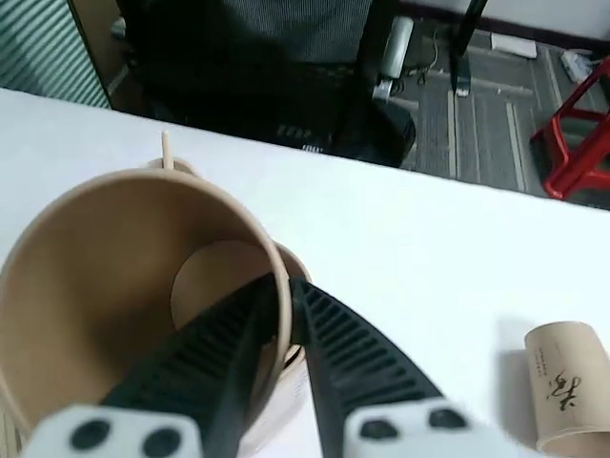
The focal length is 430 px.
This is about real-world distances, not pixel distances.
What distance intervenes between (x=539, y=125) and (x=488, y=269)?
1.540m

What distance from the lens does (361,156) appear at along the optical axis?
856 mm

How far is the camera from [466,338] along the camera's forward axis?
1.214 feet

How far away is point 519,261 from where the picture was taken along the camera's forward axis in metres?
0.424

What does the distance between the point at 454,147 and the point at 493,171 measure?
0.162 meters

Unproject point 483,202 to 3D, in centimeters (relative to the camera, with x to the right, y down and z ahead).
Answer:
(18.3, -2.9, 46.4)

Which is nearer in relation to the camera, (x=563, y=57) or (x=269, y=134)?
(x=269, y=134)

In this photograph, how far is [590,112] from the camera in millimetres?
1608

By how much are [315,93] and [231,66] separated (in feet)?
0.487

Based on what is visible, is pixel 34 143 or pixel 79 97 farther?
pixel 79 97

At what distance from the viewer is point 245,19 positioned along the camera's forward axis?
0.660 m

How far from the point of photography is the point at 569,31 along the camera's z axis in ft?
6.665

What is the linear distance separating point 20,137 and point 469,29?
183.2cm

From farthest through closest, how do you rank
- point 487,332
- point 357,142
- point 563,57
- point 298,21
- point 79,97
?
point 563,57, point 79,97, point 357,142, point 298,21, point 487,332

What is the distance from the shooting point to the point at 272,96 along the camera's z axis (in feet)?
2.497

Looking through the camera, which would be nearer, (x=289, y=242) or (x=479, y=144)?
(x=289, y=242)

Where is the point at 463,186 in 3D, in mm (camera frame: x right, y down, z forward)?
(166, -47, 476)

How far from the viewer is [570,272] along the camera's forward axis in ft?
1.380

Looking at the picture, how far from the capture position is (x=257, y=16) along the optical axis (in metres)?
0.653

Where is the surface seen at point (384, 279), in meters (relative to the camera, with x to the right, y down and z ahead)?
(0.066, 0.046, 0.398)

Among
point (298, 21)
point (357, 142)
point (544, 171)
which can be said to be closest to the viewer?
point (298, 21)

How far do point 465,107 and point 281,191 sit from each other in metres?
1.493

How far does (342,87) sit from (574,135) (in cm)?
132.2
